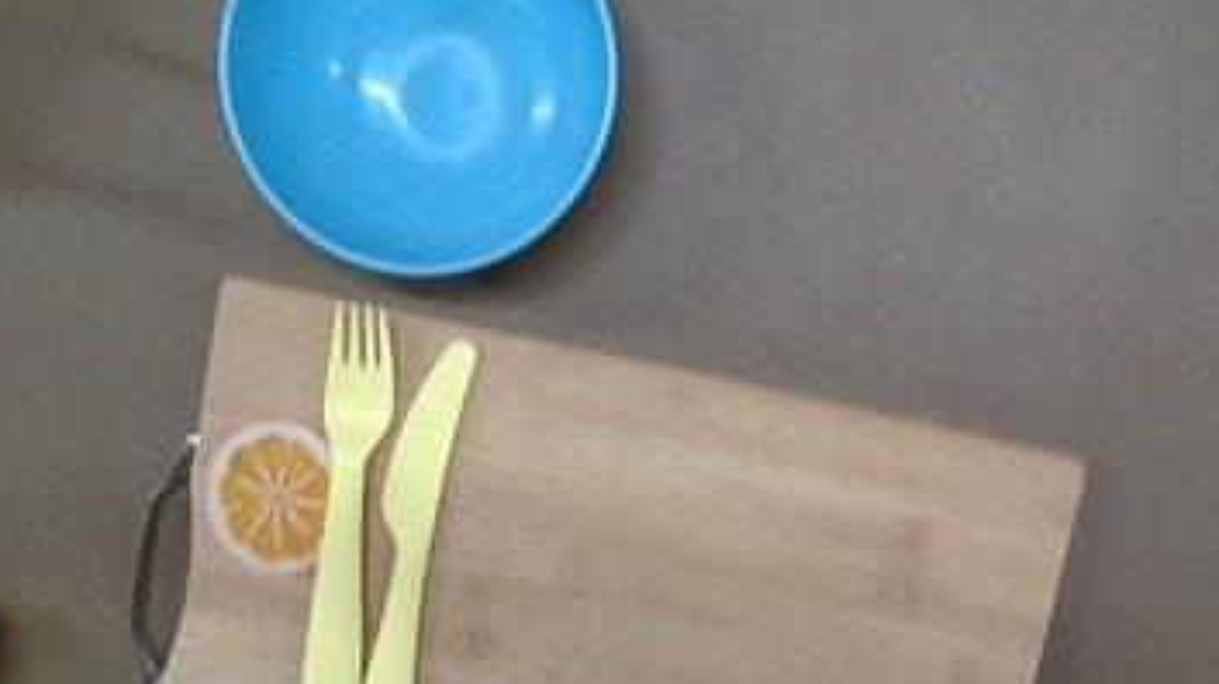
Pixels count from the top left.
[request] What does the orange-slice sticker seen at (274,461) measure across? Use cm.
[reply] I'd estimate 4.6 cm.
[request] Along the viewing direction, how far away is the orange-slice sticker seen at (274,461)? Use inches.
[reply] It's roughly 19.9 in from the lens.
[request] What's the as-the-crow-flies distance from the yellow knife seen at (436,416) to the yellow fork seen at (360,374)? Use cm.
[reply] Just about 3.2 cm.
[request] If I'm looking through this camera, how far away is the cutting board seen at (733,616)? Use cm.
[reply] It's about 51.2 cm away.
